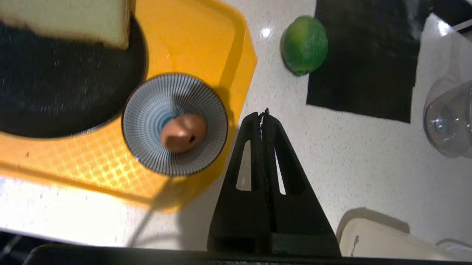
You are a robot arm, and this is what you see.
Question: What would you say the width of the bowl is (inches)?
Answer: About 4.6 in.

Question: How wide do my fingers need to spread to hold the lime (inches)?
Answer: Approximately 2.7 in.

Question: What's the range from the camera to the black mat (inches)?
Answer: Looks like 17.6 in.

